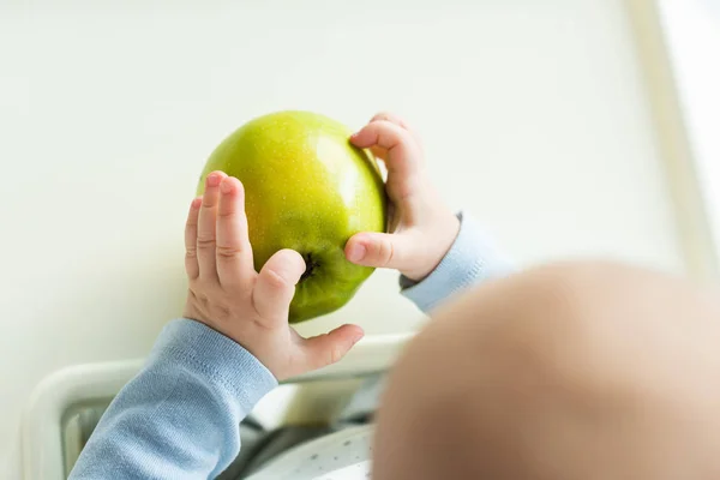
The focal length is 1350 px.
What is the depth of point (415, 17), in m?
0.65
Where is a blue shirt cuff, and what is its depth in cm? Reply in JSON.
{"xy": [215, 360], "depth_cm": 51.5}
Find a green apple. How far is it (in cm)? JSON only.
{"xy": [306, 201], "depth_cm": 49.3}
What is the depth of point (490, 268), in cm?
57.3
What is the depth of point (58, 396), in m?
0.52
